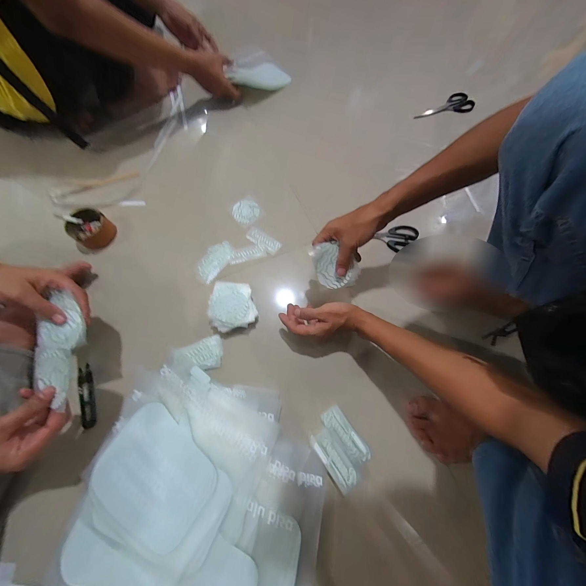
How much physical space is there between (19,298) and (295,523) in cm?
54.8

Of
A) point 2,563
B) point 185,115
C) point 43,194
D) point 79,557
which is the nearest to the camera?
point 79,557

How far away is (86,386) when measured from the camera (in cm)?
48.1

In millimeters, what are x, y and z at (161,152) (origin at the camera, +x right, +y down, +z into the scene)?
(-370, -395, 694)

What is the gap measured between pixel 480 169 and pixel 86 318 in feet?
2.134

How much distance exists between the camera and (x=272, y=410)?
1.485ft

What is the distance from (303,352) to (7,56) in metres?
0.828

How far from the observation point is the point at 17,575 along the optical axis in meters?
0.396

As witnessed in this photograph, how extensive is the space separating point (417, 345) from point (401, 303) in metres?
0.191

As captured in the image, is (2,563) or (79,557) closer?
(79,557)

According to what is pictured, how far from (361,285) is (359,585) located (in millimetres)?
547

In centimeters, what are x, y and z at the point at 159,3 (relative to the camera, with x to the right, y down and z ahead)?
(-36.4, -79.2, 67.6)

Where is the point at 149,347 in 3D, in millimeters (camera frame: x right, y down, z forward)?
(-303, 115, 521)

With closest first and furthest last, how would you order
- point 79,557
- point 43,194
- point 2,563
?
point 79,557, point 2,563, point 43,194

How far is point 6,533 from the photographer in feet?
1.362

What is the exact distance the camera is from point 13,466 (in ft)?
1.048

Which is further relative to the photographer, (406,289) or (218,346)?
(406,289)

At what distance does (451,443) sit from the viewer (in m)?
0.451

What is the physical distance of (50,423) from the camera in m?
0.346

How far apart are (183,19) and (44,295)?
853 mm

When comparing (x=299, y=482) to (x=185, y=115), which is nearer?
(x=299, y=482)

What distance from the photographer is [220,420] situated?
42.6 centimetres

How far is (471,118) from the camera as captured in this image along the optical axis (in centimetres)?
77.2
